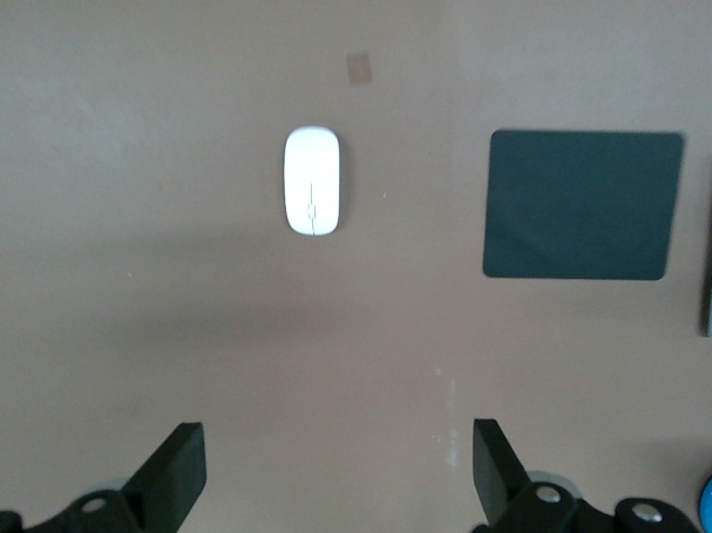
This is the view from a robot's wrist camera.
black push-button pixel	not in view
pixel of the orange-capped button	no orange-capped button visible
